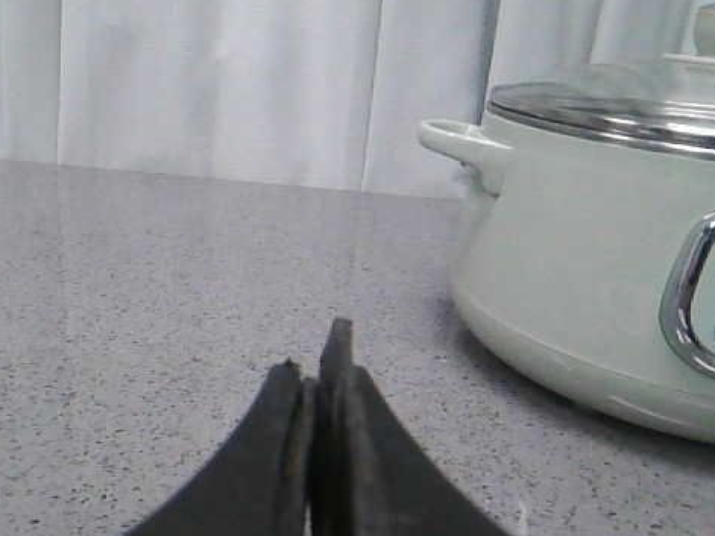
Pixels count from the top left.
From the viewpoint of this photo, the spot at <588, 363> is 0.33 m away.
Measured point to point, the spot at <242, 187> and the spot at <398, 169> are 0.17 m apart.
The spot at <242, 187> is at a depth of 0.75 m.
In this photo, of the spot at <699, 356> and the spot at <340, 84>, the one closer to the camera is the spot at <699, 356>.
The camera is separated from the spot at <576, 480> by 0.31 m.
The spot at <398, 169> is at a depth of 0.79 m.
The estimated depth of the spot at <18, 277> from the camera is 0.46 m.
